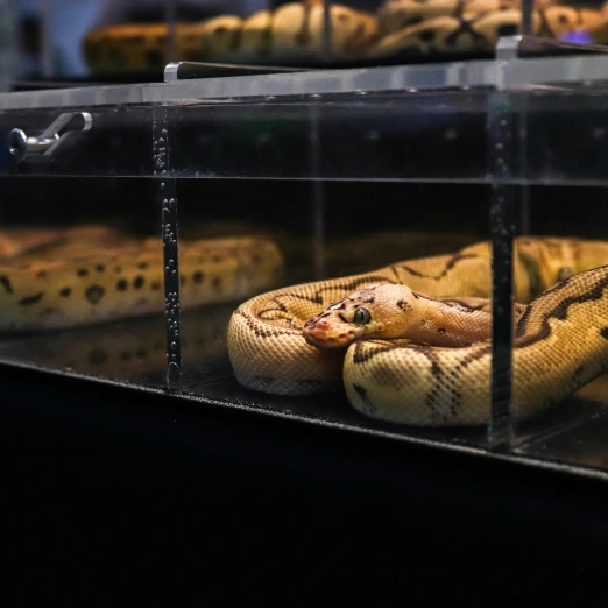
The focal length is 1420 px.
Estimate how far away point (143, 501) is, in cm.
56.2
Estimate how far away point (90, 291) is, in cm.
86.5
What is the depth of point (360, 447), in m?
0.559
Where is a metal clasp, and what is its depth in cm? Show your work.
Position in the image: (47, 136)
Edge pixels: (9, 152), (91, 117)
Size in the image = √((91 − 9)² + (152 − 117)²) = 89 px
Real size ≈ 4.2 cm
Depth = focal length × real size / size in the image = 1420 × 4.2 / 89 = 67.0 cm
